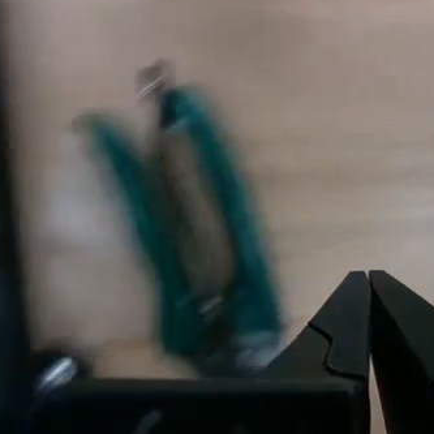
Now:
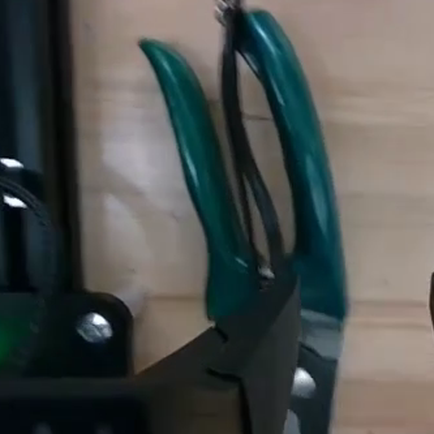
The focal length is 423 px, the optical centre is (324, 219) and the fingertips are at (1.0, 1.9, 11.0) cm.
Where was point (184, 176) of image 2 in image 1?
[126, 233]
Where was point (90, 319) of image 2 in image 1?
[47, 375]
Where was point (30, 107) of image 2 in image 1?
out of view
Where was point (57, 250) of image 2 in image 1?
[11, 310]
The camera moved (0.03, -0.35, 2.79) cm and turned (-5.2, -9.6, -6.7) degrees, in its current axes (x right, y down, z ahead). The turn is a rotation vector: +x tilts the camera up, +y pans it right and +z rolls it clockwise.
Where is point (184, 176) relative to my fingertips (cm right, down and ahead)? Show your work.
Match in image 1: (126, 233)
Lens distortion: small
With the camera's turn undone = (126, 233) rotated by (5.2, 9.6, 6.7) degrees = (208, 177)
Parallax in x = 208 - 184 = 24 px
Pixels from centre = 208 - 324 = -116 px
Depth = (focal length × move right - pixels from centre × move ahead) / parallax = (423 × 0.03 - (-116) × 2.79) / 24 = (12.69 - (-323.64)) / 24 = 336.33 / 24 = 14.0 cm
Right of the camera = (x - centre x) × depth / focal length = (184 - 324) × 14.0 / 423 = -4.6 cm
Down from the camera = (y - centre y) × depth / focal length = (176 - 219) × 14.0 / 423 = -1.4 cm
From the fingertips = (right, down, depth) - fingertips = (-4.6, -1.4, 14.0) - (1.0, 1.9, 11.0) = (-5.6, -3.3, 3.0) cm
Would the fingertips close on that exact spot? no
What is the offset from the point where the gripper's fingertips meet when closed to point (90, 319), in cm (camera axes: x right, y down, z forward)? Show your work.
Match in image 1: (47, 375)
Lens distortion: small
With the camera's turn undone = (47, 375) rotated by (5.2, 9.6, 6.7) degrees = (132, 296)
Parallax in x = 132 - 90 = 42 px
Pixels from centre = 132 - 324 = -192 px
Depth = (focal length × move right - pixels from centre × move ahead) / parallax = (423 × 0.03 - (-192) × 2.79) / 42 = (12.69 - (-535.68)) / 42 = 548.37 / 42 = 13.1 cm
Right of the camera = (x - centre x) × depth / focal length = (90 - 324) × 13.1 / 423 = -7.2 cm
Down from the camera = (y - centre y) × depth / focal length = (319 - 219) × 13.1 / 423 = 3.1 cm
From the fingertips = (right, down, depth) - fingertips = (-7.2, 3.1, 13.1) - (1.0, 1.9, 11.0) = (-8.2, 1.2, 2.1) cm
Would the fingertips close on that exact spot? no
